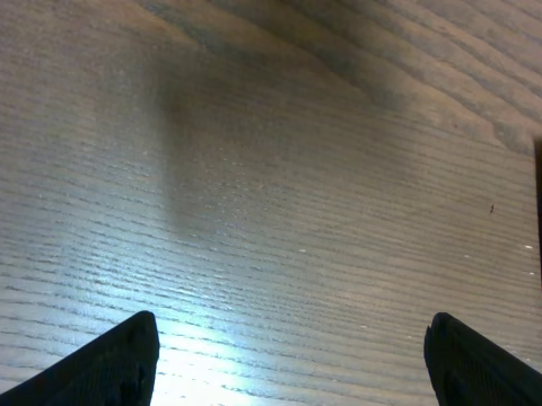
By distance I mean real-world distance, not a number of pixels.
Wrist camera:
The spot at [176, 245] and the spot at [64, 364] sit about 11.4 cm from each other.
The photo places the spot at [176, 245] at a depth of 18.1 cm.
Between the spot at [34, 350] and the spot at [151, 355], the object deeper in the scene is the spot at [34, 350].
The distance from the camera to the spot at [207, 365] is 19.1 cm.
